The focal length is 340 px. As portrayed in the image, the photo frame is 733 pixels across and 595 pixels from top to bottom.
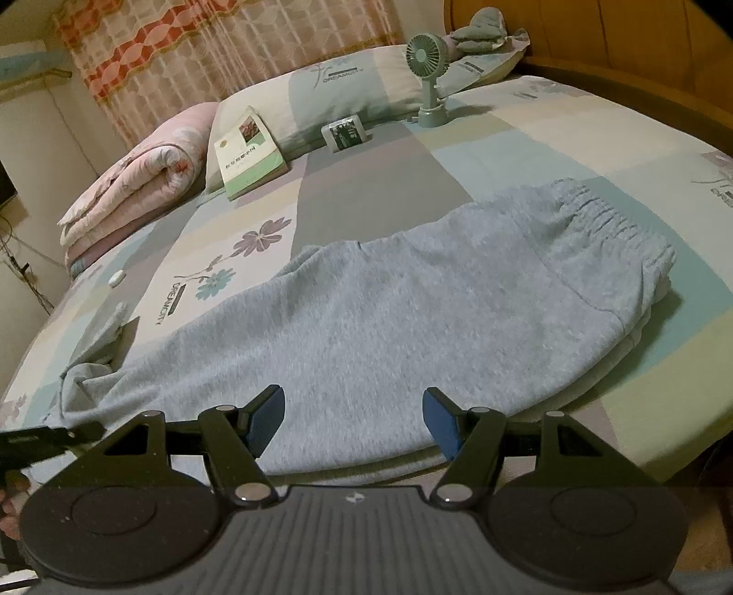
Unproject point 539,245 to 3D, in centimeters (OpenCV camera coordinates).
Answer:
(14.9, -5.7, 24.4)

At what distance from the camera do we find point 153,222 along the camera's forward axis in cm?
102.5

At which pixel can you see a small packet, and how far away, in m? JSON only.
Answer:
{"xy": [346, 133], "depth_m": 0.659}

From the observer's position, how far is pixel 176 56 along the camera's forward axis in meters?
1.668

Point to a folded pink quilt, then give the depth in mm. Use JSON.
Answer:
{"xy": [138, 183], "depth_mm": 917}

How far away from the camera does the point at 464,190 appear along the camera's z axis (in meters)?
0.395

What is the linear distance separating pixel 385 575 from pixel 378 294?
0.888 ft

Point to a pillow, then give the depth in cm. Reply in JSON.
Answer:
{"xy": [348, 87], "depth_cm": 70.1}

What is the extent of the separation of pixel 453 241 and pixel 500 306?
90mm

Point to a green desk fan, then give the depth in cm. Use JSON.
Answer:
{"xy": [429, 78], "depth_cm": 55.5}

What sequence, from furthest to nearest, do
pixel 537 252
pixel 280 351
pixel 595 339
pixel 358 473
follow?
pixel 280 351 → pixel 537 252 → pixel 358 473 → pixel 595 339

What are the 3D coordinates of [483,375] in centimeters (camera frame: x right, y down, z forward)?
(8.1, 3.8, 20.5)

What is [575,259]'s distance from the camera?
225 millimetres

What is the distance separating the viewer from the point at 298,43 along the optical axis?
5.871 ft

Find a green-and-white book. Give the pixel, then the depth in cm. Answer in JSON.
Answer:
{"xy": [248, 151], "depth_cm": 76.0}

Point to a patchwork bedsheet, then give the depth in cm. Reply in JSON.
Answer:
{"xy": [376, 183], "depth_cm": 49.6}

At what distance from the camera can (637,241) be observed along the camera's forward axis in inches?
7.36

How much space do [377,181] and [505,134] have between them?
0.243m

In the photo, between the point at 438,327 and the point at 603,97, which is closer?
the point at 438,327

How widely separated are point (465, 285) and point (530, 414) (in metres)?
0.120

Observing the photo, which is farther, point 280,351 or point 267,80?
point 267,80

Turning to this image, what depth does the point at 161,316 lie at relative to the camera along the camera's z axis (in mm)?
477

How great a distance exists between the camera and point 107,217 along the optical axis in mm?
1012
